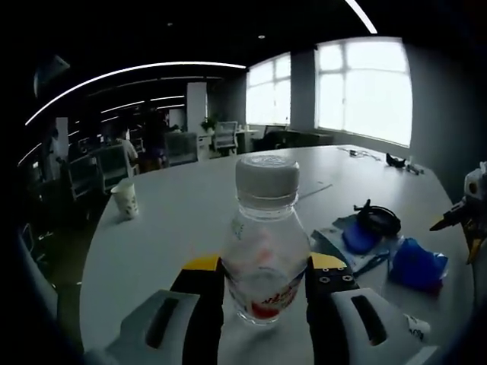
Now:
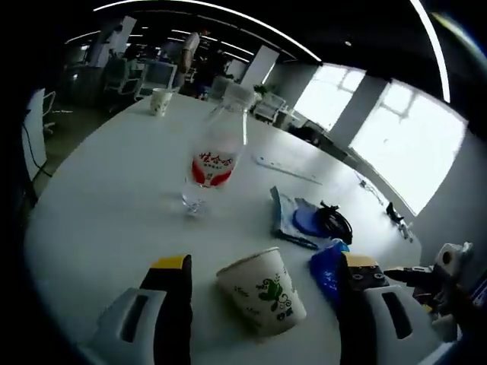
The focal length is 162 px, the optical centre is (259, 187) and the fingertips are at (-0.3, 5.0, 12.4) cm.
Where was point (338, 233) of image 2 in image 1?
[387, 227]
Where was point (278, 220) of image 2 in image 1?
[345, 263]
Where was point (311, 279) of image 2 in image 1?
[404, 288]
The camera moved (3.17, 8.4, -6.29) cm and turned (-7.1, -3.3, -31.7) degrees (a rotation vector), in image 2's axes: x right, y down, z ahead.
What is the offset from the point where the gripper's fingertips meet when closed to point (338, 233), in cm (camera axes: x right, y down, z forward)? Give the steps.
Same point in image 1: (387, 227)
Lens distortion: too large to triangulate
Estimated depth: about 30.5 cm
Right of the camera: about 16.8 cm
Down from the camera: about 9.8 cm
Offset = (right, down, depth) - fingertips = (16.8, 9.8, 30.5) - (-0.3, 5.0, 12.4) = (17.1, 4.8, 18.1) cm
Is that point where the fingertips would close? no
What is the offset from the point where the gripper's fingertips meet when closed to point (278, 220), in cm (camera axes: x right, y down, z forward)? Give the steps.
Same point in image 1: (345, 263)
Lens distortion: too large to triangulate
Estimated depth: about 27.1 cm
Right of the camera = (x - centre x) * depth / focal length = (278 - 259) * 27.1 / 162 = 3.2 cm
Down from the camera = (y - centre y) * depth / focal length = (220 - 187) * 27.1 / 162 = 5.5 cm
Offset = (right, down, depth) - fingertips = (3.2, 5.5, 27.1) - (-0.3, 5.0, 12.4) = (3.5, 0.5, 14.7) cm
Is that point where the fingertips would close? no
